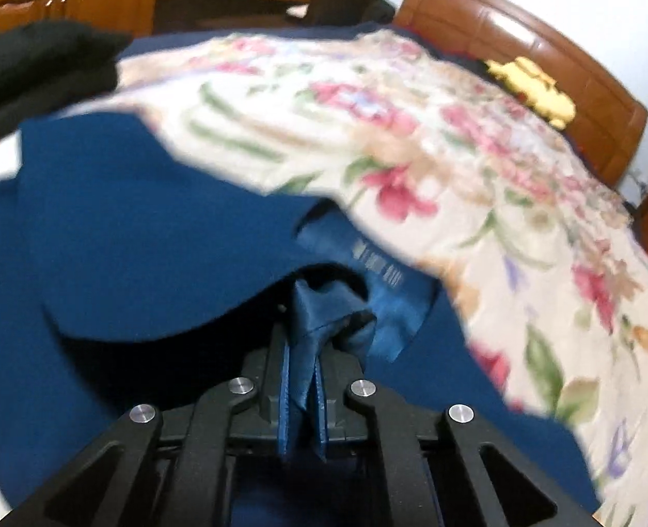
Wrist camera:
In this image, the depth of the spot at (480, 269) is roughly 0.318 m.
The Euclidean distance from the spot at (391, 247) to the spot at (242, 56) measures 0.528 m.
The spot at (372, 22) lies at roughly 1.204 m from the camera.
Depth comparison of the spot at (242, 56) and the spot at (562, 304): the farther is the spot at (242, 56).
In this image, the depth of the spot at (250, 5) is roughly 1.111 m.
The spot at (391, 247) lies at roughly 0.294 m from the camera.
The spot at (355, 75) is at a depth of 0.629 m.
